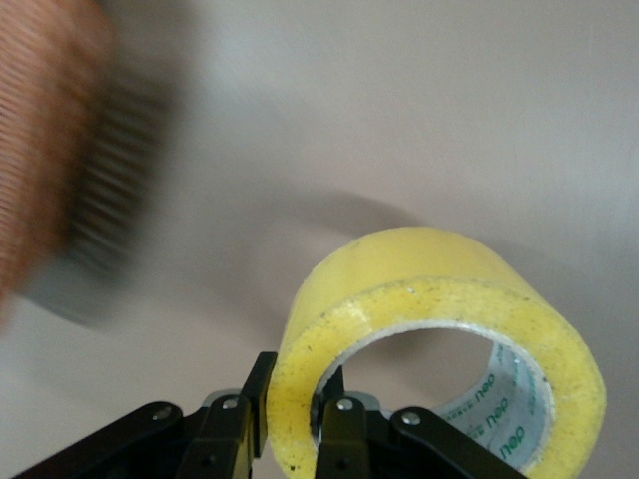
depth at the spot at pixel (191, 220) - 25.1 cm
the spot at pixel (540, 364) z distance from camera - 11.7 cm
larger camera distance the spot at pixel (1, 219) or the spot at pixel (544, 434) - the spot at pixel (1, 219)
